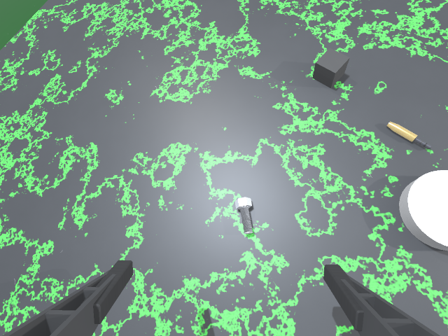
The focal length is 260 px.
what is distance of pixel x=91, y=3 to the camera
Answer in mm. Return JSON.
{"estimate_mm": 388}

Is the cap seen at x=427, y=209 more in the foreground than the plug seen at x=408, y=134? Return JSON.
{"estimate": true}

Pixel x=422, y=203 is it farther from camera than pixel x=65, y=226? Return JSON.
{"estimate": false}

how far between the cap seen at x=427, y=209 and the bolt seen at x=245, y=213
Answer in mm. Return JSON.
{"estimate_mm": 137}

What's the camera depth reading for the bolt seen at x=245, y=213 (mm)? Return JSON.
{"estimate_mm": 223}

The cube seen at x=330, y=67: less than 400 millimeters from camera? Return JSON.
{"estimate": true}

